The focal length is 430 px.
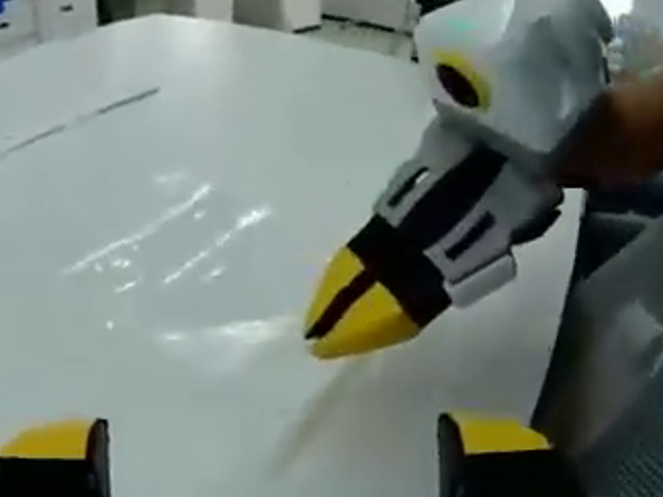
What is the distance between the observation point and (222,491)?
184mm

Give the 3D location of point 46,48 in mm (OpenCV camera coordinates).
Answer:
(-694, -499, 819)

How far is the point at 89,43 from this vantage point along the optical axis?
834mm

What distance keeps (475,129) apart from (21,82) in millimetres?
808

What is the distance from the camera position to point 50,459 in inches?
2.91

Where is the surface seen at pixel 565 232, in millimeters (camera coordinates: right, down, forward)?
(239, -13, 394)

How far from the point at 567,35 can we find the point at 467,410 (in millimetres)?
202

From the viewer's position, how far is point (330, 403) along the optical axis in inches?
9.17

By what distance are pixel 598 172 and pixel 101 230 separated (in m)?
0.350

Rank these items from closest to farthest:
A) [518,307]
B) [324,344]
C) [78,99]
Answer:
[324,344] < [518,307] < [78,99]

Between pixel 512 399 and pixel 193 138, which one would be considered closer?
pixel 512 399

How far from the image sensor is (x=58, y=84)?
0.595 m

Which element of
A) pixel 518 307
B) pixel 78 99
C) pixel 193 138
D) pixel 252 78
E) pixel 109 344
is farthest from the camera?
pixel 252 78

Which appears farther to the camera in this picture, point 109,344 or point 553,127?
point 109,344

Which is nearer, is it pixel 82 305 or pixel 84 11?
pixel 82 305

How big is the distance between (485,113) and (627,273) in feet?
0.675

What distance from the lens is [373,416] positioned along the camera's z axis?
0.229 m

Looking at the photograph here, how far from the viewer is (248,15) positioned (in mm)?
3687

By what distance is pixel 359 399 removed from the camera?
0.236 metres

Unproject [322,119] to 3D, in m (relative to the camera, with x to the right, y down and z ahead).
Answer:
(-0.009, -0.162, 0.532)

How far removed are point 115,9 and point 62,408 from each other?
3.046m

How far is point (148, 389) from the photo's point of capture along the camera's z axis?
22.1cm

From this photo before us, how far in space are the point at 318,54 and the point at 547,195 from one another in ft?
2.378
